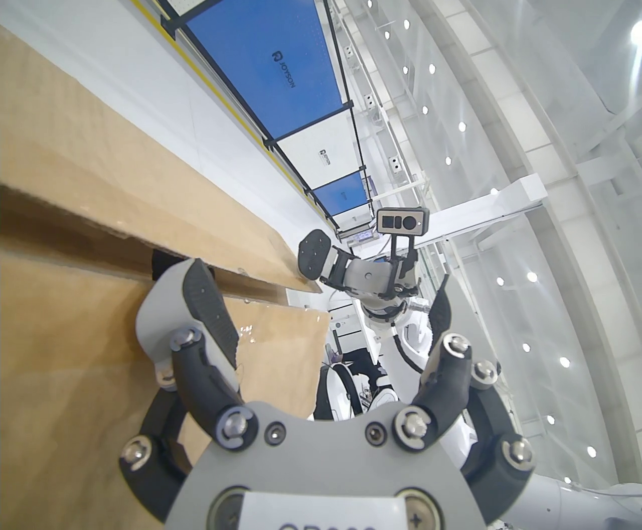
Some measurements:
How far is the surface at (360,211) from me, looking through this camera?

5.5 m.

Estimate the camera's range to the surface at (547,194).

6.0 m.

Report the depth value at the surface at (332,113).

2.7 m.

